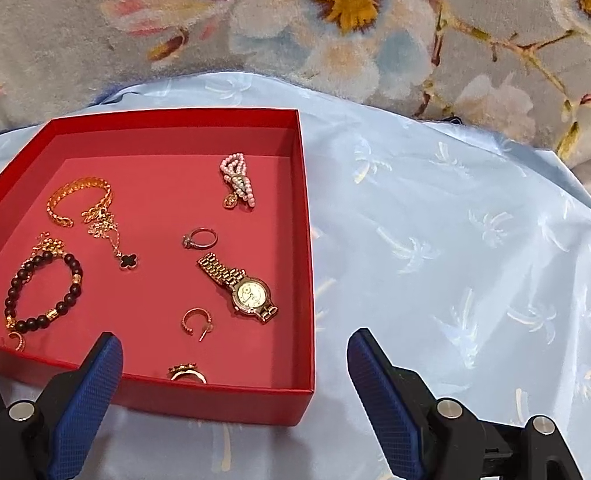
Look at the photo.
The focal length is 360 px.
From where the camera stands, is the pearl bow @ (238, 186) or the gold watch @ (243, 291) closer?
the gold watch
